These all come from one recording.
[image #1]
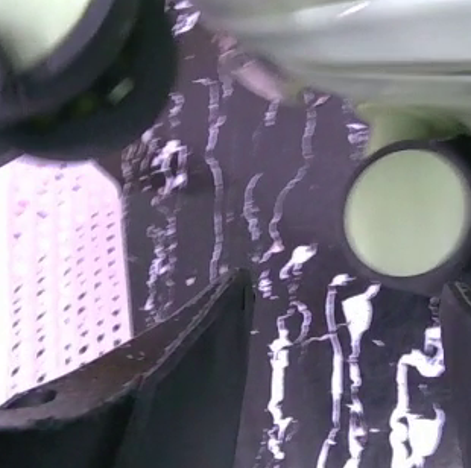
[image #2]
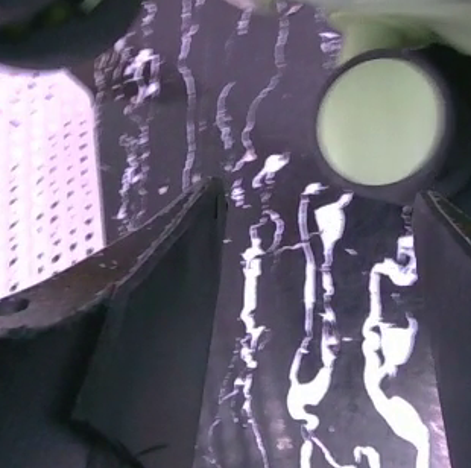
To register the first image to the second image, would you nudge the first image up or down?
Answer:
up
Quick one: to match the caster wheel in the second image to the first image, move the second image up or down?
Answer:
down
